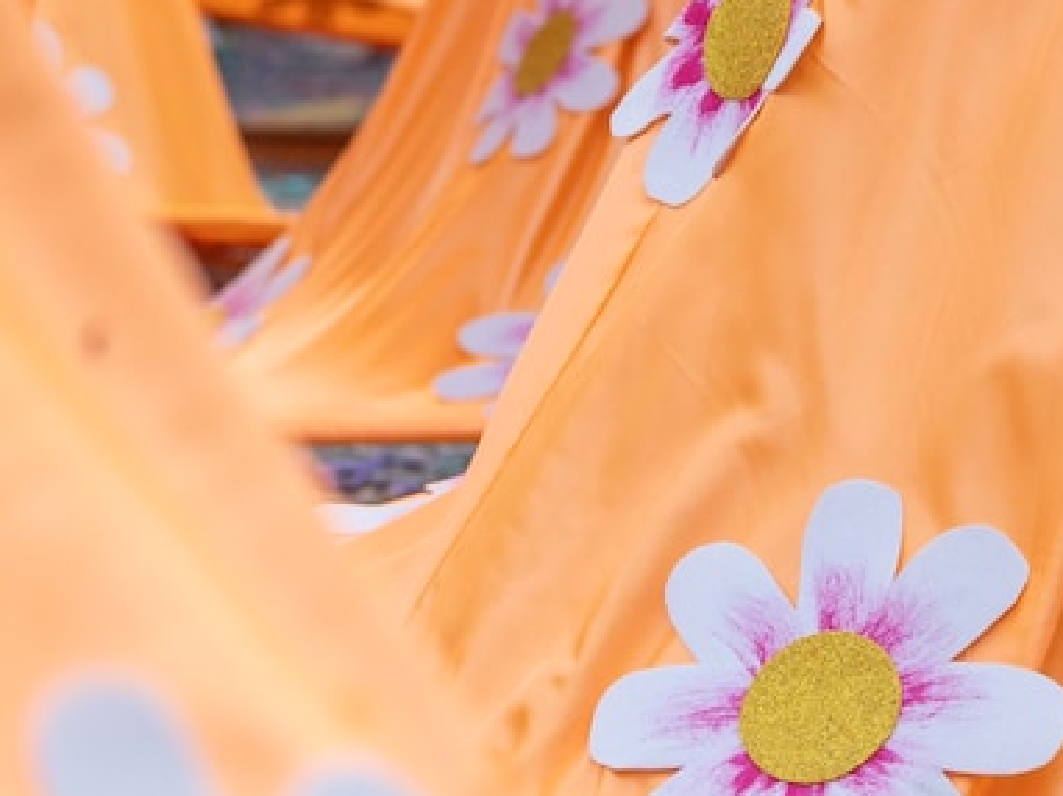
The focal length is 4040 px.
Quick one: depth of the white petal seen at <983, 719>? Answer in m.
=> 1.46 meters.
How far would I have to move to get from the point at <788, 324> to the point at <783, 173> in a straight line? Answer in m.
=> 0.06 meters.
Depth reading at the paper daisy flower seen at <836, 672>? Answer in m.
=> 1.48 meters.
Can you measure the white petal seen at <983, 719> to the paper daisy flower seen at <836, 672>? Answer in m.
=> 0.06 meters.
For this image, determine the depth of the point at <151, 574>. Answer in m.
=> 0.91 meters.
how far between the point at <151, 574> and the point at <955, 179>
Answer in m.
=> 0.65 meters.
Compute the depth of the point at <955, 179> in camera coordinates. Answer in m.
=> 1.52 meters.
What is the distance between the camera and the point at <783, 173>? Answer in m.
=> 1.55 meters.
